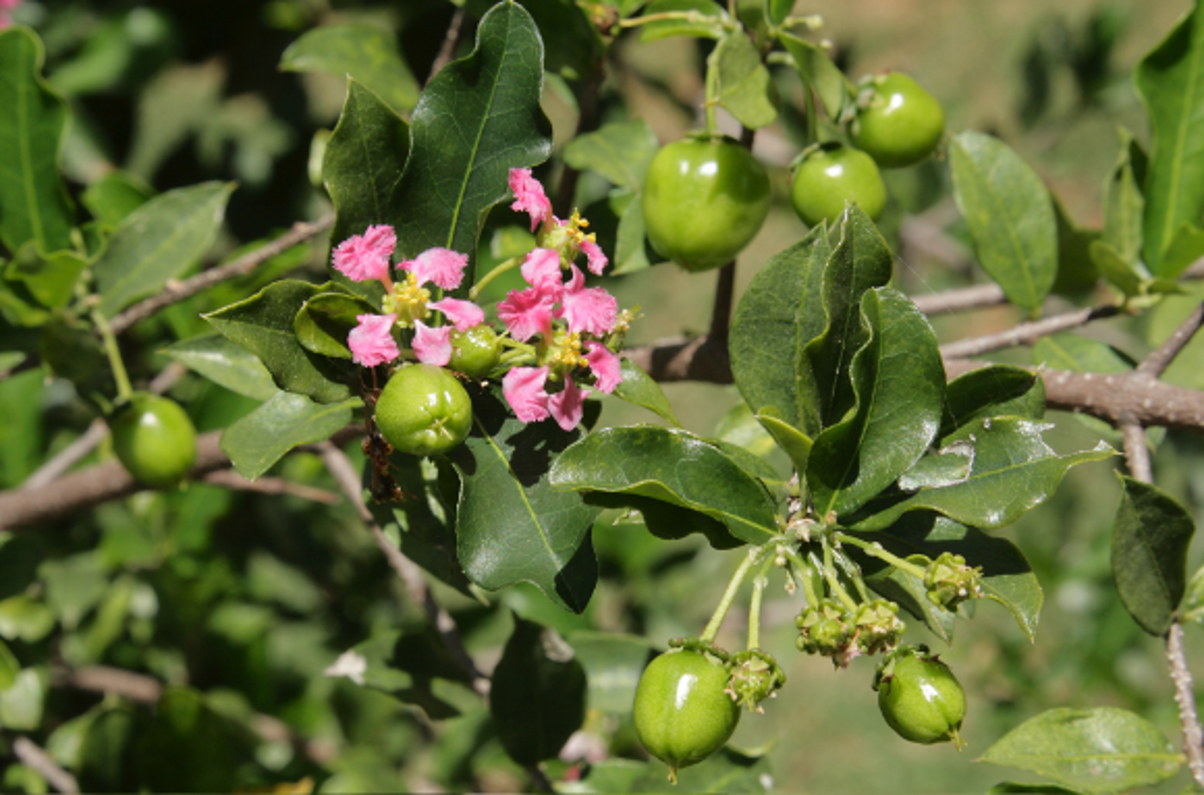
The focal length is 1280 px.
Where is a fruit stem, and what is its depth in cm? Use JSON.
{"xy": [113, 358], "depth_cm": 21.7}
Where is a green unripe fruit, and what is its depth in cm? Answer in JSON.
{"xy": [704, 202], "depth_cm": 18.4}
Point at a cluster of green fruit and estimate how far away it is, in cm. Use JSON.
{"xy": [823, 181], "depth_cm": 18.8}
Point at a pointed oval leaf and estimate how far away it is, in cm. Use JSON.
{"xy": [1005, 216], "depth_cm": 22.0}
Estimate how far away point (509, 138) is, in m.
0.17
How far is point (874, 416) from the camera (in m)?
0.16
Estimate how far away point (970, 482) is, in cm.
16.2
